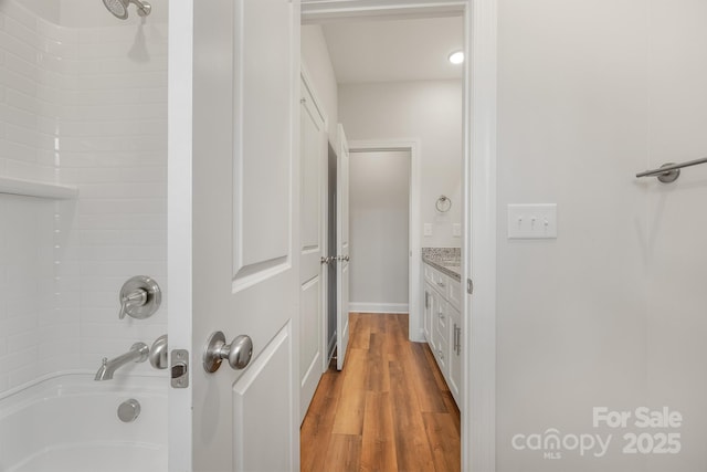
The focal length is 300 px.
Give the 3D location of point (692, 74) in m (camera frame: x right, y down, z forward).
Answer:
(1.16, -0.55, 1.04)

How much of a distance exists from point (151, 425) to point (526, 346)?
1.37m

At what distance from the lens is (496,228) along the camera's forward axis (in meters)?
1.09

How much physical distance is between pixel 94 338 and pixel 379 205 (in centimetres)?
347

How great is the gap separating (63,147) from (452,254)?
2.81 m

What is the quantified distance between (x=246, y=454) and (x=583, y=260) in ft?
3.91

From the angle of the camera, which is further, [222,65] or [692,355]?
[692,355]

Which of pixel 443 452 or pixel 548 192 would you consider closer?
pixel 548 192

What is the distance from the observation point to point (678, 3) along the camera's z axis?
3.41 feet

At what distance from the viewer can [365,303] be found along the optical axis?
4199 mm

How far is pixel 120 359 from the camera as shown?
0.88 meters

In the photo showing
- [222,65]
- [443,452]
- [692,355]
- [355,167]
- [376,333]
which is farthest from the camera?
[355,167]

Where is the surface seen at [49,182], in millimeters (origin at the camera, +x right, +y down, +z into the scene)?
(-1105, -193, 1103)

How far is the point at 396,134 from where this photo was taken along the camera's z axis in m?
3.20

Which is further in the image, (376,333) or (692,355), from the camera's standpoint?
(376,333)

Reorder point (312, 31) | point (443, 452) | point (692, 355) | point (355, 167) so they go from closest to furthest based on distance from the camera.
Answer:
point (692, 355) < point (443, 452) < point (312, 31) < point (355, 167)

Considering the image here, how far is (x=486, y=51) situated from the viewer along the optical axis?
1.07m

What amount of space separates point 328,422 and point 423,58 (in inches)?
119

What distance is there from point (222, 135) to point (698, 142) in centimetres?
151

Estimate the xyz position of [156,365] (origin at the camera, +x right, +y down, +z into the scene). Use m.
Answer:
(-0.28, 0.19, 0.44)

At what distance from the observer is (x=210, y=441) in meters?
0.46

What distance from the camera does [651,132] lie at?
3.48 ft

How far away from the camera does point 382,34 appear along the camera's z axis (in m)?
2.47
